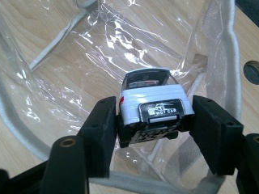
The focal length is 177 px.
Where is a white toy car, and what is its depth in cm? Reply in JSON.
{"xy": [152, 97], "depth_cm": 9.3}
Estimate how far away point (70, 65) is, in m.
0.292
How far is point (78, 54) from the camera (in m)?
0.298
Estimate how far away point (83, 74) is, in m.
0.291
